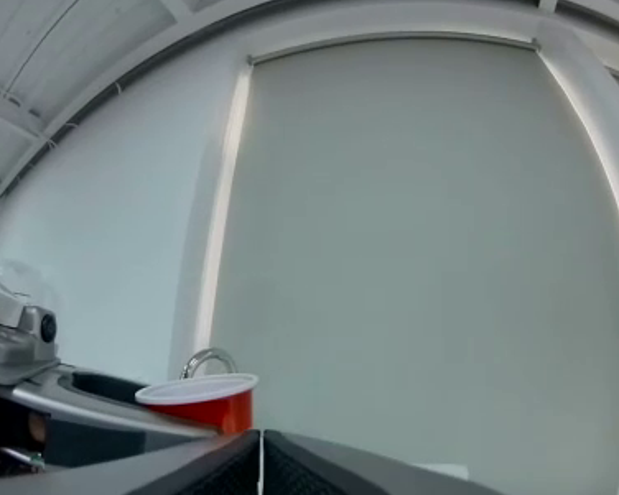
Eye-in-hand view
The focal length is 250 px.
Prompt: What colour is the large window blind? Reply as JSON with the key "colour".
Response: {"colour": "grey"}

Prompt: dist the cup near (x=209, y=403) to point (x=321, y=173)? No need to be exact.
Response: 89 cm

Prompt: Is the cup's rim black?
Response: No, the cup's rim is white.

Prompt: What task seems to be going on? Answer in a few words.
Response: Possibly handling a cup

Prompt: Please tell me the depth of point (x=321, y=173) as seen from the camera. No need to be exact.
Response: 91 cm

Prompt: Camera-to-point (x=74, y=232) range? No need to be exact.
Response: 95 cm

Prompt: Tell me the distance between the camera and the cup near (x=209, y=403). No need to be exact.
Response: 9 cm

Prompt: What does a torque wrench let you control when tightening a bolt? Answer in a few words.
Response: How much torque is applied

